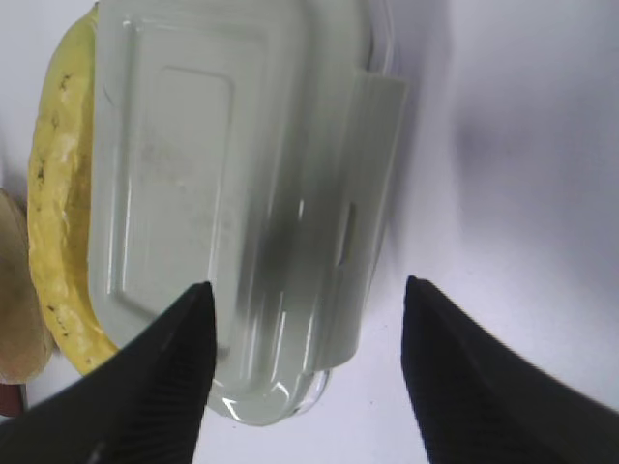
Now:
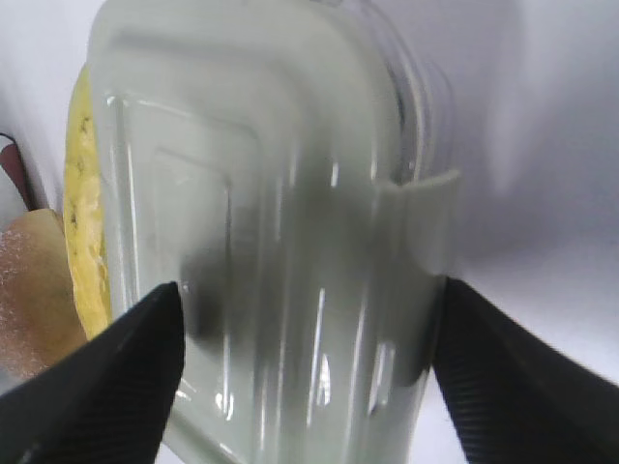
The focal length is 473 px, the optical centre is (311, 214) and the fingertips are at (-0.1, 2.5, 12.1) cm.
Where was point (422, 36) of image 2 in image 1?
out of view
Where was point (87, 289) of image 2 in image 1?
[47, 245]
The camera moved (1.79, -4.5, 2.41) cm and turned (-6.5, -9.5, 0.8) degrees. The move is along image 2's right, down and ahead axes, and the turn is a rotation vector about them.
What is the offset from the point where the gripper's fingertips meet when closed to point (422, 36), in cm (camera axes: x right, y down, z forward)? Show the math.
In image 1: out of view, so can't triangulate
Estimated depth: about 12.8 cm
Right of the camera = (x - centre x) * depth / focal length = (422 - 311) * 12.8 / 473 = 3.0 cm
Down from the camera = (y - centre y) * depth / focal length = (36 - 214) * 12.8 / 473 = -4.8 cm
Offset = (right, down, depth) - fingertips = (3.0, -4.8, 12.8) - (-0.1, 2.5, 12.1) = (3.1, -7.3, 0.7) cm
Between the fingers? no
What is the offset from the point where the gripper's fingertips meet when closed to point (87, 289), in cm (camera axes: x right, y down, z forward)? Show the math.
In image 1: (47, 245)
Lens distortion: small
With the camera's turn undone = (47, 245) rotated by (6.5, 9.5, -0.8) degrees = (142, 194)
Disparity in y = 194 - 289 = -95 px
Pixels from centre = 194 - 214 = -20 px
Depth = (focal length * move down - pixels from centre * move ahead) / disparity = (473 * (-4.5) - (-20) * 2.41) / (-95) = (-2128.5 - (-48.2)) / (-95) = -2080.3 / (-95) = 21.9 cm
Right of the camera = (x - centre x) * depth / focal length = (87 - 311) * 21.9 / 473 = -10.4 cm
Down from the camera = (y - centre y) * depth / focal length = (289 - 214) * 21.9 / 473 = 3.5 cm
Offset = (right, down, depth) - fingertips = (-10.4, 3.5, 21.9) - (-0.1, 2.5, 12.1) = (-10.3, 1.0, 9.8) cm
Between the fingers? no
